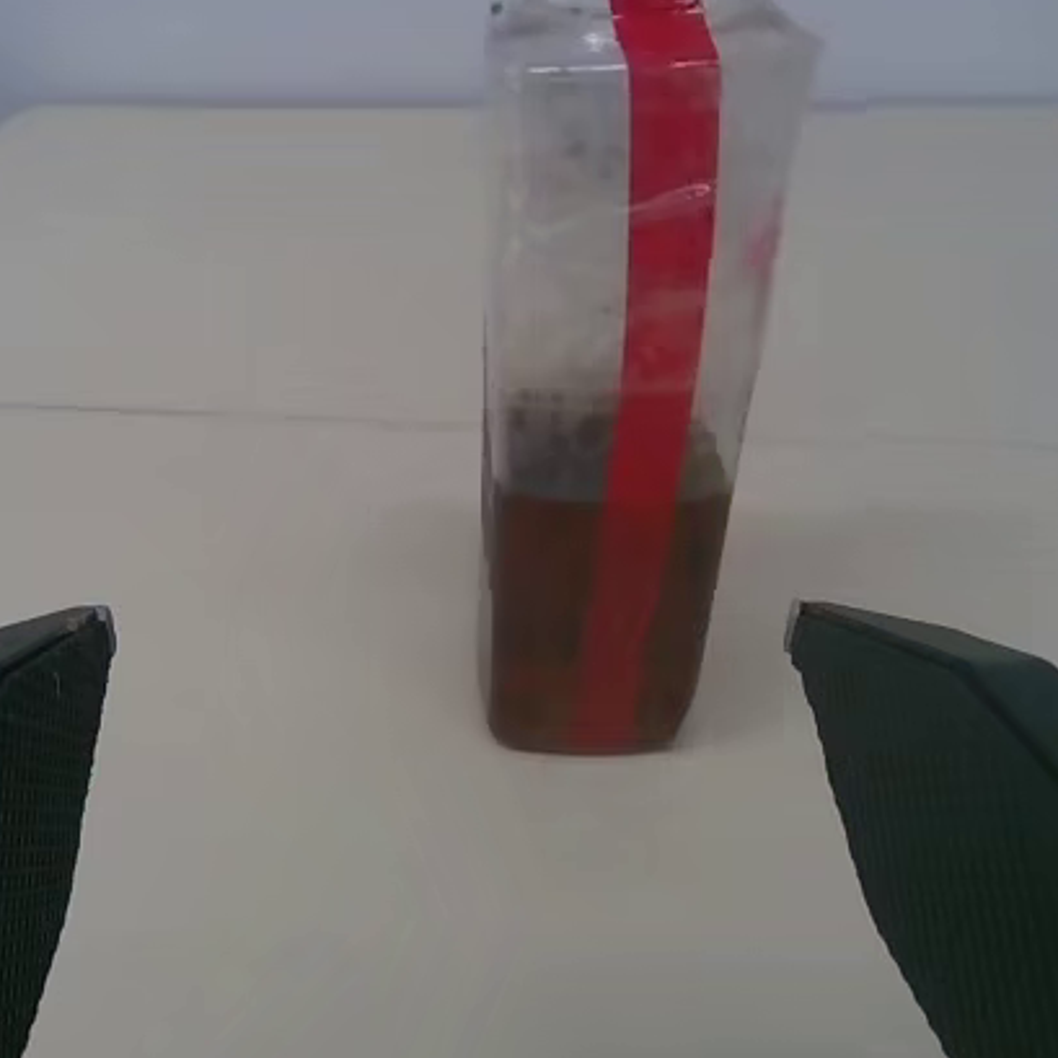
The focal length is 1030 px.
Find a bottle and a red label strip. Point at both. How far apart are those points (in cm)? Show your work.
Bottle: pixel (647, 68), depth: about 13.6 cm
Red label strip: pixel (660, 19), depth: about 13.8 cm
Gap in the image plane: about 0.8 cm
Depth gap = 13.8 - 13.6 = 0.2 cm
Straight-line distance = sqrt(gap in the image plane^2 + depth gap^2) = sqrt(0.8^2 + 0.2^2) = 0.8 cm
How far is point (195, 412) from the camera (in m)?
0.33
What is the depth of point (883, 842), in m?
0.09
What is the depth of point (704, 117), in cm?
13.8
